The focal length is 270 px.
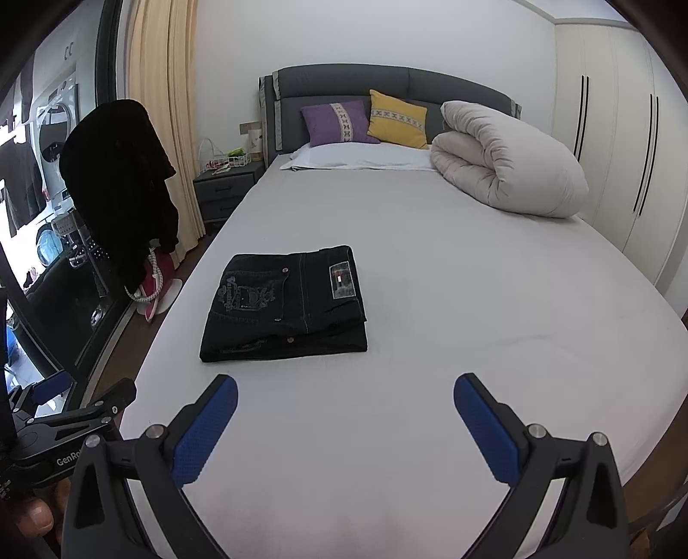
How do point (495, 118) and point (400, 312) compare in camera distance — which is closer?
point (400, 312)

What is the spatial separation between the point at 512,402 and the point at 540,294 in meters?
0.32

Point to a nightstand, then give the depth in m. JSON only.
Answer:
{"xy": [226, 189], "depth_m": 1.595}

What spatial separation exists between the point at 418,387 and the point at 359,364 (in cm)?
8.8

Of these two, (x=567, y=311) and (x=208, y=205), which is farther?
(x=208, y=205)

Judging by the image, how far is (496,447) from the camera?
0.07 metres

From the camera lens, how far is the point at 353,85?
1.37 m

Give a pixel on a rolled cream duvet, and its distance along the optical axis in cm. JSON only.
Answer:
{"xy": [508, 158], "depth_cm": 71.8}

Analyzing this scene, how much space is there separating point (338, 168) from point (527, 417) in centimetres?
136.0

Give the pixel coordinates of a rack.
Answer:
(120, 181)

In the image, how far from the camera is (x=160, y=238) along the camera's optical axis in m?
1.14

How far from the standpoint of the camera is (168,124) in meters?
1.14

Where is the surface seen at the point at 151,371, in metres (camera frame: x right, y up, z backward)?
(-0.316, -0.117, -0.336)

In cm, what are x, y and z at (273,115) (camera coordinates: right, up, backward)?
(-51.1, 130.7, -151.4)

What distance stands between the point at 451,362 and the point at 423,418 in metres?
0.10

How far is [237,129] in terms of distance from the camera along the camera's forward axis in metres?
1.63

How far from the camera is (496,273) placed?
0.55m

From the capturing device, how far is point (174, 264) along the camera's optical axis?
1458 millimetres

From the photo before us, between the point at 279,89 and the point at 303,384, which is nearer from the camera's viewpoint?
the point at 303,384

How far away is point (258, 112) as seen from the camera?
1.57 meters
